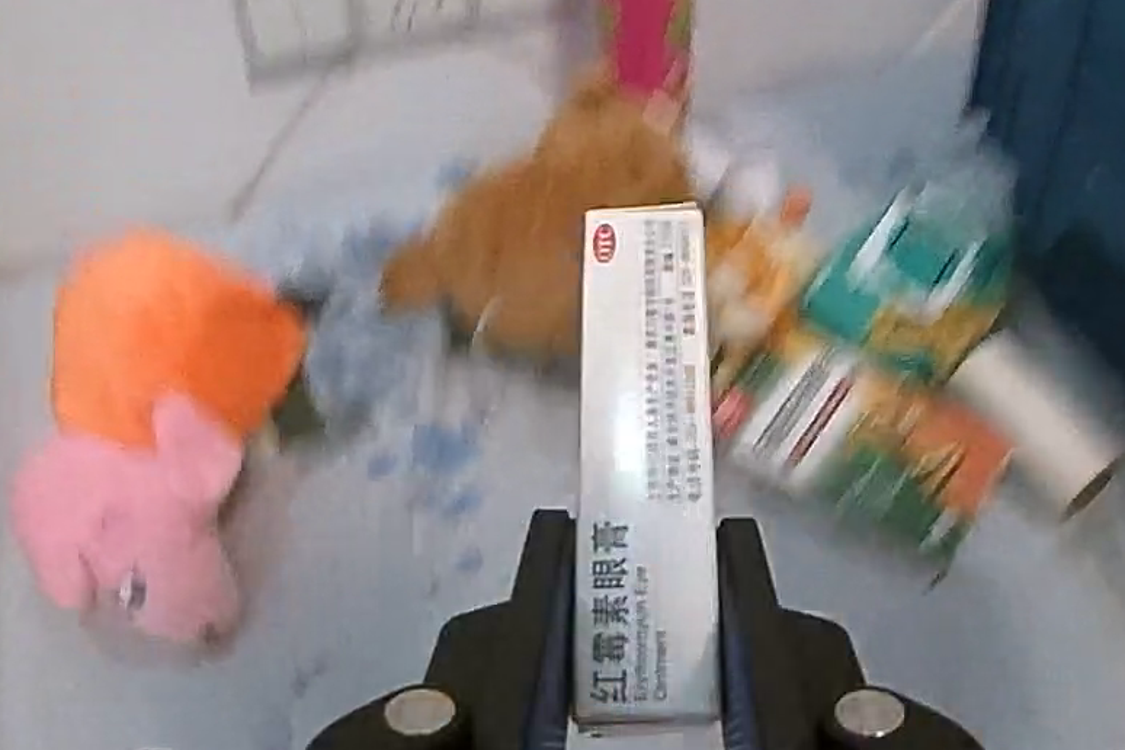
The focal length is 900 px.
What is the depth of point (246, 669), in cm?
34.7
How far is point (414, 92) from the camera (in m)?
0.620
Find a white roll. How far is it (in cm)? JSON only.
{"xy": [1053, 452], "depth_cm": 39.9}
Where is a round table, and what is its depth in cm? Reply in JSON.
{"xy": [80, 733], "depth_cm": 31.2}
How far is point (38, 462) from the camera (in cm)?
32.5
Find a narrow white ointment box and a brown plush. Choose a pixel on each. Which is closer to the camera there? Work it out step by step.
Narrow white ointment box: pixel (646, 409), depth ≈ 12.4 cm
Brown plush: pixel (551, 234), depth ≈ 43.2 cm
Compare the depths: 12.4 < 43.2
Closer: narrow white ointment box
